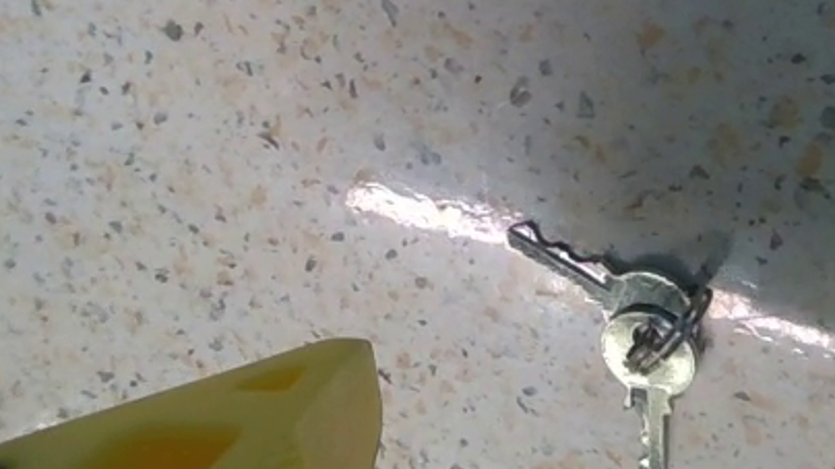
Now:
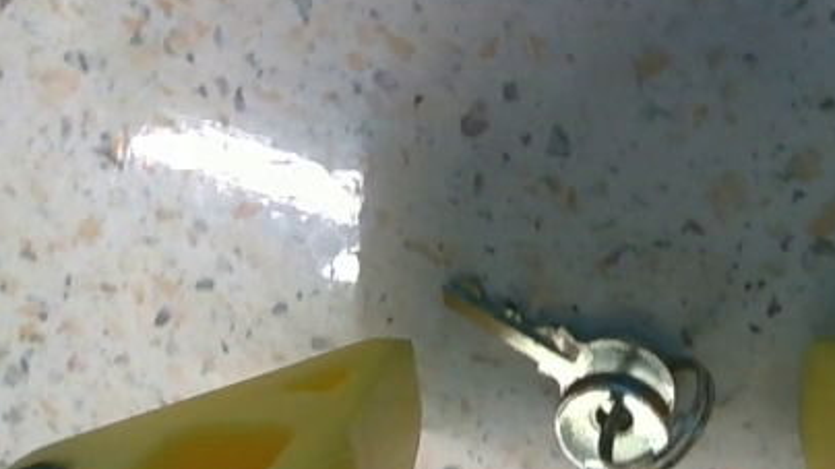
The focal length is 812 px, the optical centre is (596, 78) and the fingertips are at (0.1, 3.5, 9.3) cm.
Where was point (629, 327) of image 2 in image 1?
[656, 261]
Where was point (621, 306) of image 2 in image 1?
[648, 243]
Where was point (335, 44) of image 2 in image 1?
[415, 40]
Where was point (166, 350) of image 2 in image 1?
[314, 290]
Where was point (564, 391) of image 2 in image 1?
[608, 320]
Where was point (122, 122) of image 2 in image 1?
[276, 113]
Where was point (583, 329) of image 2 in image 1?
[619, 263]
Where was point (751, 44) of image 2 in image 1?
[727, 13]
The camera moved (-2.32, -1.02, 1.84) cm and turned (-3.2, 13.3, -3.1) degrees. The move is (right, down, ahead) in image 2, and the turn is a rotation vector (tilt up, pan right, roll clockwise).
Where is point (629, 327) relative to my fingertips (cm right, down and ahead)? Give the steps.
In image 1: (656, 261)
Lens distortion: small
With the camera's turn undone = (656, 261) rotated by (3.2, -13.3, 3.1) degrees = (458, 213)
Parallax in x = 458 − 629 = -171 px
Pixels from centre = 458 − 596 = -138 px
Depth = (focal length × move right − pixels from centre × move ahead) / parallax = (812 × (-2.32) − (-138) × 1.84) / (-171) = (-1883.84 − (-253.92)) / (-171) = -1629.92 / (-171) = 9.5 cm
Right of the camera = (x − centre x) × depth / focal length = (629 − 596) × 9.5 / 812 = 0.4 cm
Down from the camera = (y − centre y) × depth / focal length = (327 − 78) × 9.5 / 812 = 2.9 cm
From the fingertips = (right, down, depth) − fingertips = (0.4, 2.9, 9.5) − (0.1, 3.5, 9.3) = (0.3, -0.6, 0.2) cm
If I closed now, would that point be between the fingertips? yes
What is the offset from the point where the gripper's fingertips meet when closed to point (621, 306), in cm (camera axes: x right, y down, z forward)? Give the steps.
In image 1: (648, 243)
Lens distortion: small
With the camera's turn undone = (648, 243) rotated by (3.2, -13.3, 3.1) degrees = (451, 195)
Parallax in x = 451 − 621 = -170 px
Pixels from centre = 451 − 596 = -145 px
Depth = (focal length × move right − pixels from centre × move ahead) / parallax = (812 × (-2.32) − (-145) × 1.84) / (-170) = (-1883.84 − (-266.8)) / (-170) = -1617.04 / (-170) = 9.5 cm
Right of the camera = (x − centre x) × depth / focal length = (621 − 596) × 9.5 / 812 = 0.3 cm
Down from the camera = (y − centre y) × depth / focal length = (306 − 78) × 9.5 / 812 = 2.7 cm
From the fingertips = (right, down, depth) − fingertips = (0.3, 2.7, 9.5) − (0.1, 3.5, 9.3) = (0.2, -0.8, 0.2) cm
If I closed now, would that point be between the fingertips? maybe
